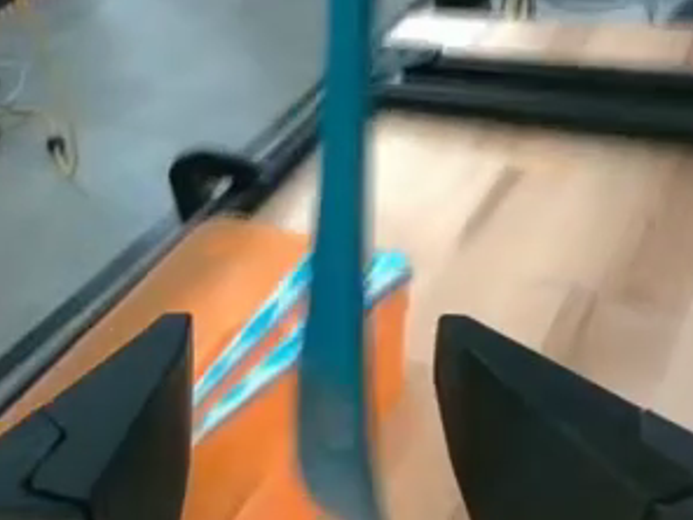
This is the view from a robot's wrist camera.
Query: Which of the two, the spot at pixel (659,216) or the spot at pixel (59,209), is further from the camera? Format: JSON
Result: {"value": "spot at pixel (59,209)"}
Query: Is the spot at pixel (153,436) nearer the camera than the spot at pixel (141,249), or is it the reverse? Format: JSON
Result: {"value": "spot at pixel (153,436)"}
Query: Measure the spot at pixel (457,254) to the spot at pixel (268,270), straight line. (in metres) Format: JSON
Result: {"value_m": 0.124}
